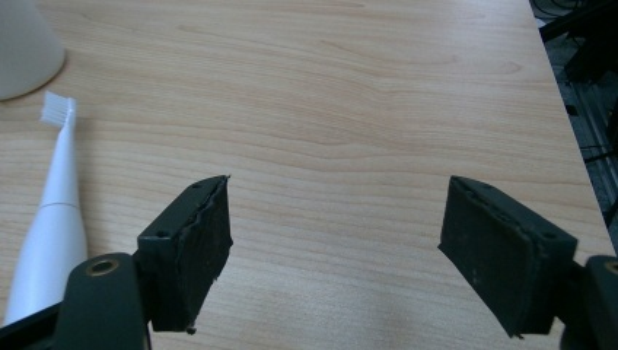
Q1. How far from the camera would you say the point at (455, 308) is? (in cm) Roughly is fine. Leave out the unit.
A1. 13

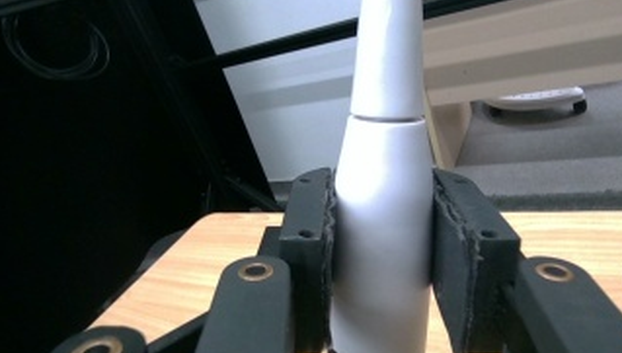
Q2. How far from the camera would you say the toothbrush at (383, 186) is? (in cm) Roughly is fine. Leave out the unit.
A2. 9

